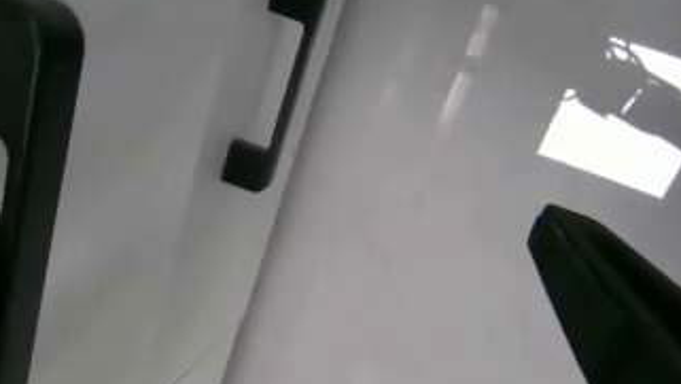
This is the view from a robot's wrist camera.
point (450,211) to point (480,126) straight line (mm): 63
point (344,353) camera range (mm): 575
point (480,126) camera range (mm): 509
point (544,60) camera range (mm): 489
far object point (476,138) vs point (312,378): point (312,378)
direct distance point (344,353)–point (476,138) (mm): 201
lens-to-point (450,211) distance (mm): 526
